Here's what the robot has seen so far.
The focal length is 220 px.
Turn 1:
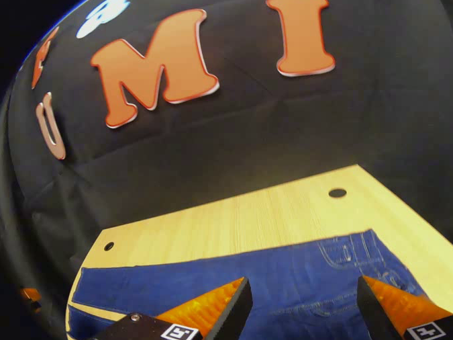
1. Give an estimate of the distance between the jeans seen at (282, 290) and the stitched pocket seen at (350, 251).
16.1 cm
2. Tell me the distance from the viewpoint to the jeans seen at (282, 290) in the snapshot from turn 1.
31.2 cm
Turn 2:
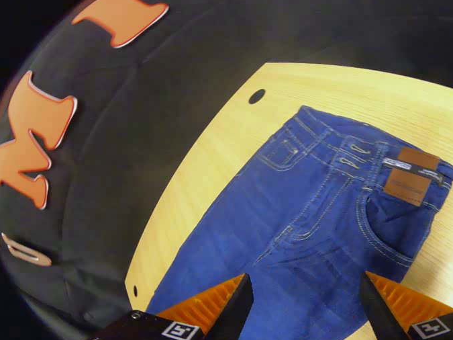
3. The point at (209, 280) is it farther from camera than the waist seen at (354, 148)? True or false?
True
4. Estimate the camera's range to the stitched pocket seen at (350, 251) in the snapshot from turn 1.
33.8 cm
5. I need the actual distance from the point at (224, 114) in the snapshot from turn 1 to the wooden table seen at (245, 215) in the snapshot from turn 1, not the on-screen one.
32.4 cm
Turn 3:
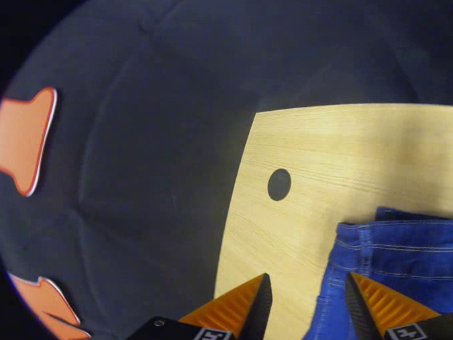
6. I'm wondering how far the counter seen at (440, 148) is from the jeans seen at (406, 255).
12.8 cm
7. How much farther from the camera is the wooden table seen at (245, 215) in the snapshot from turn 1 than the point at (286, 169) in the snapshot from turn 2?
30.2 cm
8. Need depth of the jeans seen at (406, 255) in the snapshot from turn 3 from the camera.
12.4 cm
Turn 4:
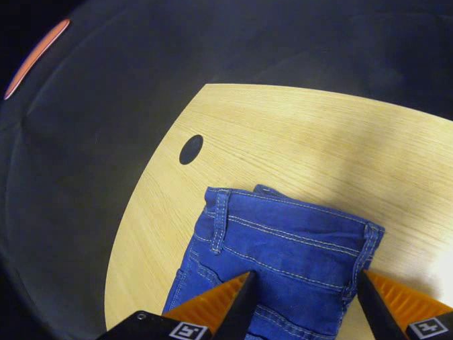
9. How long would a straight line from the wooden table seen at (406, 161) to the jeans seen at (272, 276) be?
14.3 cm
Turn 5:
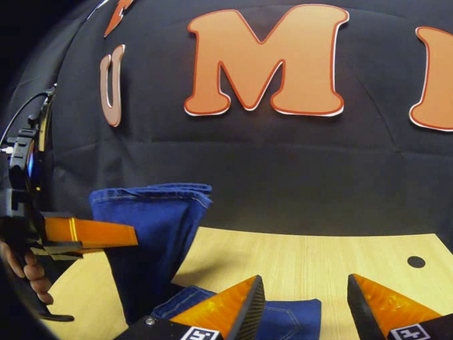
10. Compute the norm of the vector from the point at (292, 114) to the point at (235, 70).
17.8 cm
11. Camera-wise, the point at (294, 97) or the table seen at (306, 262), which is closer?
The point at (294, 97)
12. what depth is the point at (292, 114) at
44.1 cm
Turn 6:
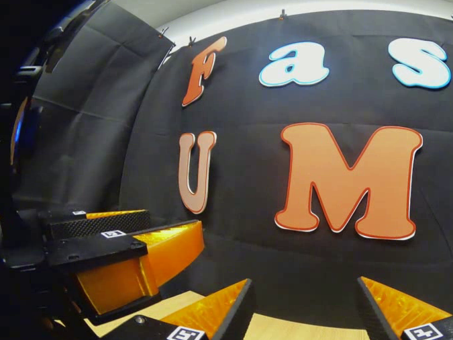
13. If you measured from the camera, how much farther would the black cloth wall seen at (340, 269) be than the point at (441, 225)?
15.0 cm
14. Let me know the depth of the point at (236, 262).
64.1 cm
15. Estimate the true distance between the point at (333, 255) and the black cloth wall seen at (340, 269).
5.1 cm
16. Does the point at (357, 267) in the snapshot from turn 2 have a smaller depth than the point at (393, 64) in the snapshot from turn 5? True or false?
True
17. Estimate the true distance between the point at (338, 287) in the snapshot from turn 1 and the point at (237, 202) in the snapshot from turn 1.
46.2 cm
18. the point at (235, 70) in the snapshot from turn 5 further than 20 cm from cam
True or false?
True
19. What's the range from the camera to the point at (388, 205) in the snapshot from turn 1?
43.0 cm
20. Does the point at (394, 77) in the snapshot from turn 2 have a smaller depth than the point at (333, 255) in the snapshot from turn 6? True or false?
True
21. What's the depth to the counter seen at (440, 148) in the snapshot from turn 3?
13.0 cm
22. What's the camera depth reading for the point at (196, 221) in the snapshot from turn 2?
44.8 cm
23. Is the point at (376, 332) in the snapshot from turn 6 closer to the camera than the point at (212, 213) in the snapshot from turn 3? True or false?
True
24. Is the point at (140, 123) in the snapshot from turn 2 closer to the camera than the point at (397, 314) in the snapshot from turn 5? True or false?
False
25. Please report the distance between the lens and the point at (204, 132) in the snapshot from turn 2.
65.2 cm
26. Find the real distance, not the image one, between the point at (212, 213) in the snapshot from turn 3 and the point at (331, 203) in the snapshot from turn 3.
27.5 cm
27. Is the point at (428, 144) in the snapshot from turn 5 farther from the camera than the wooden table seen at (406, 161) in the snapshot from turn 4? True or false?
True
